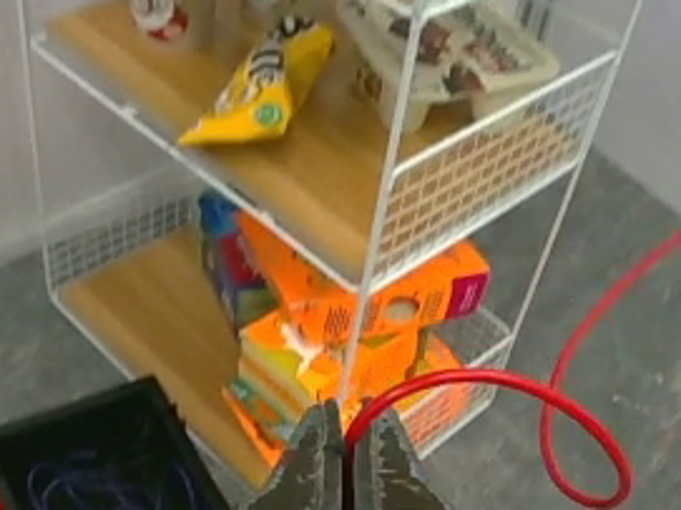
camera distance: the point at column 360, row 197 less than the point at column 672, row 8? Write 1 for yes and 0 for no.

1

camera distance: the point at column 13, row 164 less than the point at column 257, row 237? Write 1 for yes and 0 for no.

0

Depth of the point at column 637, row 453 from the viewer? Tell me briefly.

The depth is 0.744 m.

Could you estimate how far the point at column 631, row 378 is from the camera? Tell me briefly.

0.801 m from the camera.

Give the 3D distance separating the point at column 631, row 378 and the point at column 637, row 453. Tell me briefly.

They're about 0.077 m apart.

Give me the range from the camera to the point at column 74, row 227. Tell me briefly.

It's 0.848 m away.

